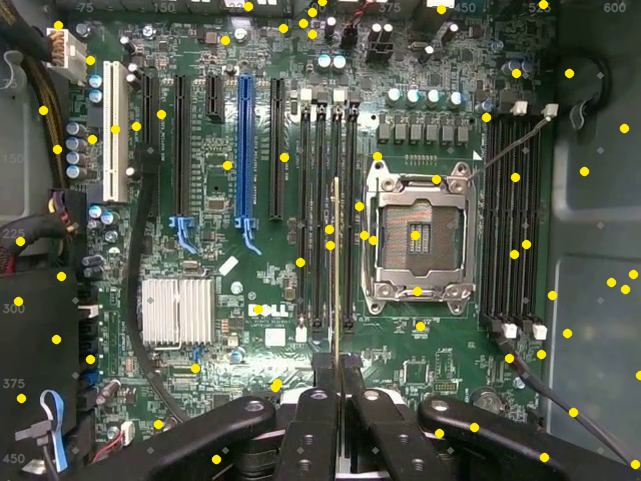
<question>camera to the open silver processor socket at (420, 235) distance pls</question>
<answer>26.5 centimeters.</answer>
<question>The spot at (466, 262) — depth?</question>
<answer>26.6 centimeters.</answer>
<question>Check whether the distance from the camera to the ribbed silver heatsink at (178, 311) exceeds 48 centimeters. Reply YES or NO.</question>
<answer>NO.</answer>
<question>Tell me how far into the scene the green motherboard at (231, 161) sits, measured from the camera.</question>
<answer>26.0 centimeters.</answer>
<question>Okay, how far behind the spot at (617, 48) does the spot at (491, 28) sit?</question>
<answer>4.5 centimeters.</answer>
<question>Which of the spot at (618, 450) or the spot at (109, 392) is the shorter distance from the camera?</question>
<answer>The spot at (618, 450).</answer>
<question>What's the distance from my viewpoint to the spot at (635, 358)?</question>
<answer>20.3 centimeters.</answer>
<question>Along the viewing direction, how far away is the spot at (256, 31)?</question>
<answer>25.7 centimeters.</answer>
